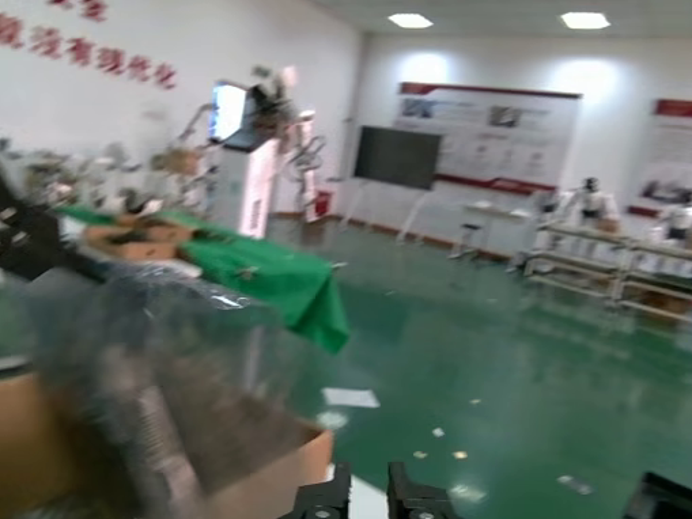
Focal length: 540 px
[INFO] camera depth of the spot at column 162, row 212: 2.41 m
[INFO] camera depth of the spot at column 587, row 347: 4.72 m
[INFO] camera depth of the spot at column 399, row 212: 8.76 m
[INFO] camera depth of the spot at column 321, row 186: 9.42 m
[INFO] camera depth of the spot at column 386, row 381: 3.01 m
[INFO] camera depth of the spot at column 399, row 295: 5.33 m
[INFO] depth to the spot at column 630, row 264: 6.62 m
